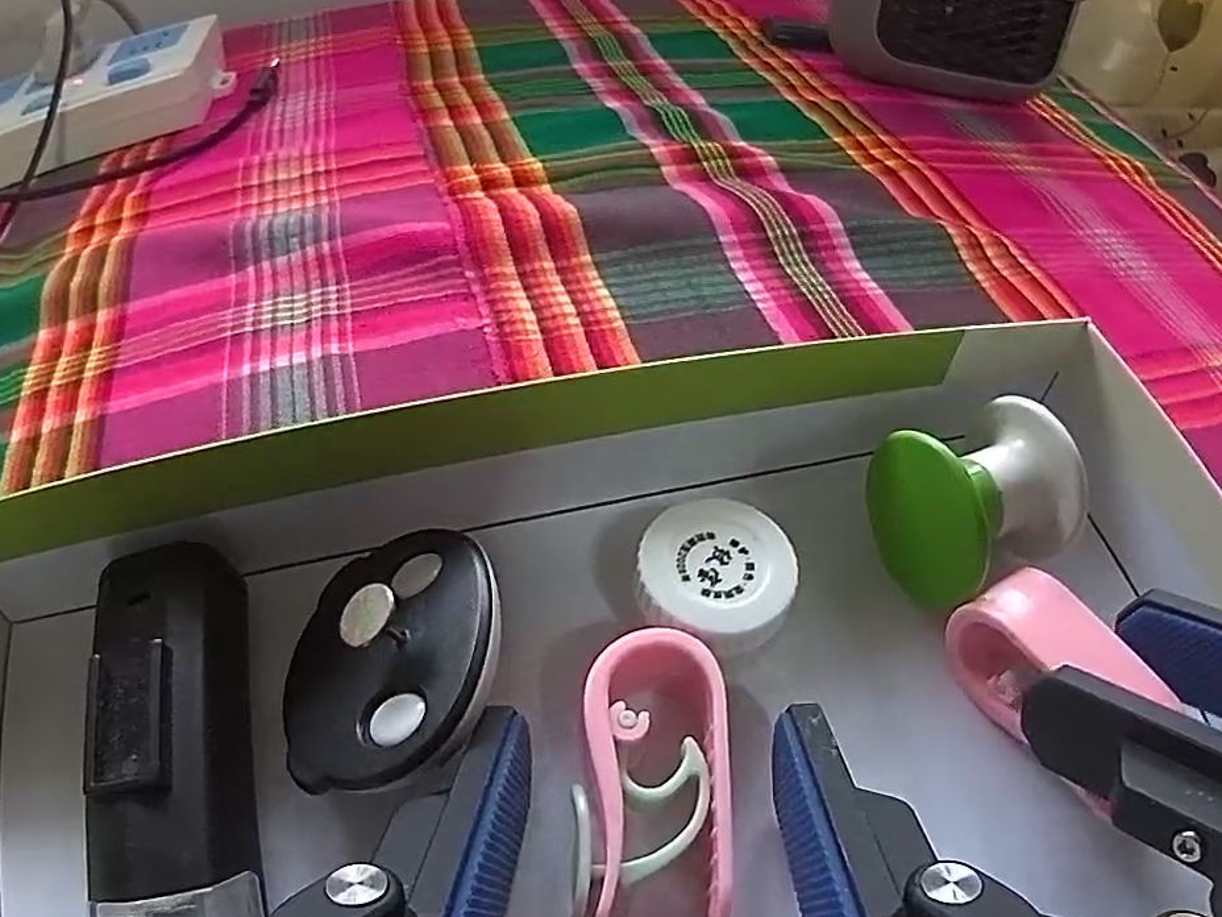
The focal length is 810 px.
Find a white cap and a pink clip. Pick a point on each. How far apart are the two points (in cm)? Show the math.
White cap: pixel (715, 571), depth ≈ 12.9 cm
Pink clip: pixel (659, 784), depth ≈ 11.5 cm
Difference across the image ≈ 3.2 cm
Depth difference = 12.9 - 11.5 = 1.4 cm
Straight-line distance = √(difference across the image² + depth difference²) = √(3.2² + 1.4²) = 3.5 cm
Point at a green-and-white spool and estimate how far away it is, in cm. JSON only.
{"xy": [972, 496], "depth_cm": 12.9}
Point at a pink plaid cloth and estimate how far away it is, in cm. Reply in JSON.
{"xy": [652, 194], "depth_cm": 22.6}
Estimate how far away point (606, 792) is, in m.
0.107
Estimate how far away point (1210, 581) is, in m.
0.136
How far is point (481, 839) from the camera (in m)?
0.087
